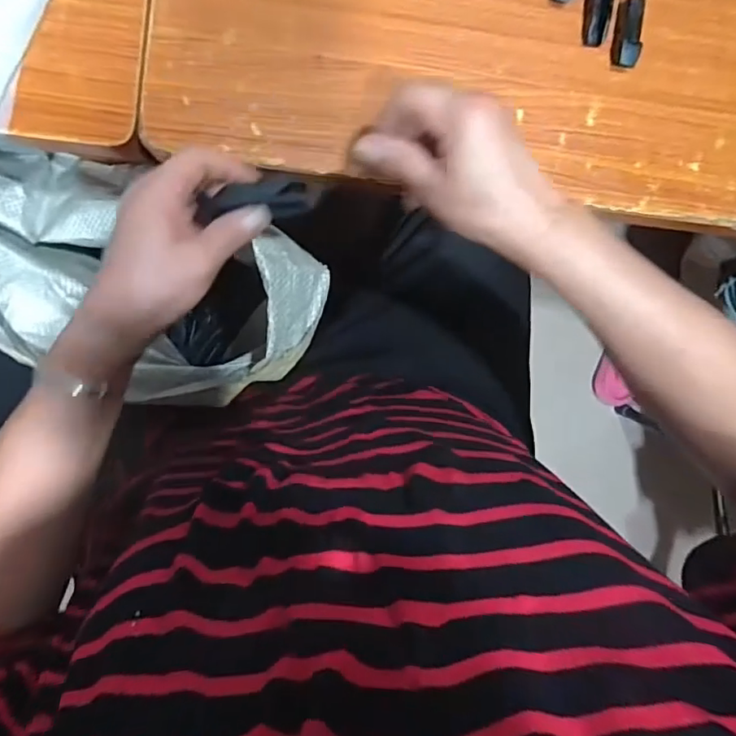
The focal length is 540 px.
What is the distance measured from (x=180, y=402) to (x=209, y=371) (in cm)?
3.6

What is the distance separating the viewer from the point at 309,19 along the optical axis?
37.2 cm

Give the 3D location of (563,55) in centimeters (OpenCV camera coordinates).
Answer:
(14.9, -24.0, 39.7)

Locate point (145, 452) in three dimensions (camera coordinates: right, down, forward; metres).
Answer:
(-0.188, 0.069, 0.450)

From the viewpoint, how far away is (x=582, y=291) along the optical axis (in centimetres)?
31.5

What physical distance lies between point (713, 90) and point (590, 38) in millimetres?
108

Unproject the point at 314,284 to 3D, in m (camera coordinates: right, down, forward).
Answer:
(-0.048, -0.075, 0.463)

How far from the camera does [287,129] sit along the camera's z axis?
14.88 inches

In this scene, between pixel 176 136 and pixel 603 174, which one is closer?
pixel 176 136

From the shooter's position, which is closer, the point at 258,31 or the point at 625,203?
the point at 258,31

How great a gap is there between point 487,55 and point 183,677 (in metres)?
0.43

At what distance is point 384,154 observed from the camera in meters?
0.31

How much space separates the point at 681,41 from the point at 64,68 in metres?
0.46

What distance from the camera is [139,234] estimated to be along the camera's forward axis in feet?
0.97

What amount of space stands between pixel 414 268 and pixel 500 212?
0.728 feet

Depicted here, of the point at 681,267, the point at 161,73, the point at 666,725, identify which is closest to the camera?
the point at 666,725

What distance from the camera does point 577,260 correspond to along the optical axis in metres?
0.31

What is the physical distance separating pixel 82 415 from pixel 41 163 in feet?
1.17

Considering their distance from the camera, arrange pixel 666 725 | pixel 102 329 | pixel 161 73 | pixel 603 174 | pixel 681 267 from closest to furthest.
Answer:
pixel 666 725 → pixel 102 329 → pixel 161 73 → pixel 603 174 → pixel 681 267

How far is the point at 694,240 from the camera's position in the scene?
943 millimetres

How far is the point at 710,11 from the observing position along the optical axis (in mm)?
407

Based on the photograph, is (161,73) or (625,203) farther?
(625,203)

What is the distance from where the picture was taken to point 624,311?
312 millimetres
